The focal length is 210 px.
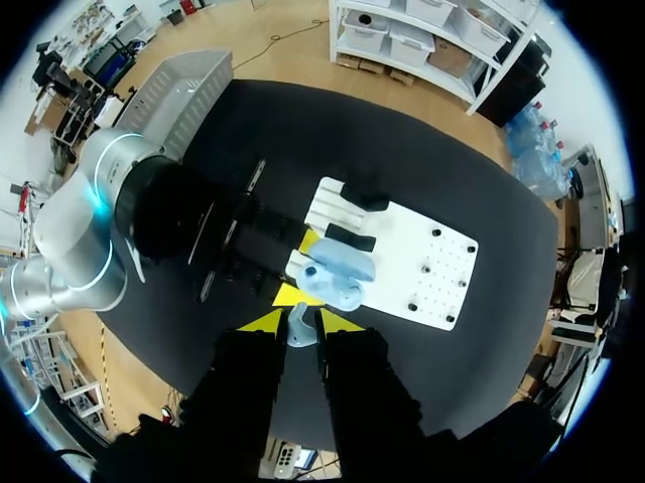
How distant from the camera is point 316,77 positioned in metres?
1.223

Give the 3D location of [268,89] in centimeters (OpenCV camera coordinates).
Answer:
(-8.4, -29.9, 35.7)

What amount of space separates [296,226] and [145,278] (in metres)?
0.362

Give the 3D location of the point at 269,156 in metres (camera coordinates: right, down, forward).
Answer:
(-0.066, -0.131, 0.335)

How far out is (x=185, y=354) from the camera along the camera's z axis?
0.983 ft

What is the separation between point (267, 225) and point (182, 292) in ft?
0.863

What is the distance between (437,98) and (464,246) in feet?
5.025

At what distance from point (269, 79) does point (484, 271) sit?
1662 millimetres

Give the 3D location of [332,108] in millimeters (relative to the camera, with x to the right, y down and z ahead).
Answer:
(41, -233, 342)

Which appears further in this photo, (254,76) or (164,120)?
(254,76)

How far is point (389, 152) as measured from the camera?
325mm

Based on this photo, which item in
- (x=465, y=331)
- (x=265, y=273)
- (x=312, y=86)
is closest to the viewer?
(x=265, y=273)

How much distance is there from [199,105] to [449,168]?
1.613 feet

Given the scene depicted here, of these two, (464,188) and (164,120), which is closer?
(464,188)

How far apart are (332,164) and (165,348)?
46.3 centimetres

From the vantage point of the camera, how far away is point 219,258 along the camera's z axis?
6.22 inches

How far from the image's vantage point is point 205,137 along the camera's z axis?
350 mm

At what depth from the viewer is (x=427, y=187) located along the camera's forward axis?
0.313 m

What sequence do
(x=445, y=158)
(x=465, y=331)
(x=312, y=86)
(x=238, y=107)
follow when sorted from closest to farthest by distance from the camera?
(x=465, y=331)
(x=445, y=158)
(x=238, y=107)
(x=312, y=86)

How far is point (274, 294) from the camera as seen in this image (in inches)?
6.02

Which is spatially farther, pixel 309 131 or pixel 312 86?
pixel 312 86

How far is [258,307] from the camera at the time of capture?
304 mm

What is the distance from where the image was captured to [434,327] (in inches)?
11.14
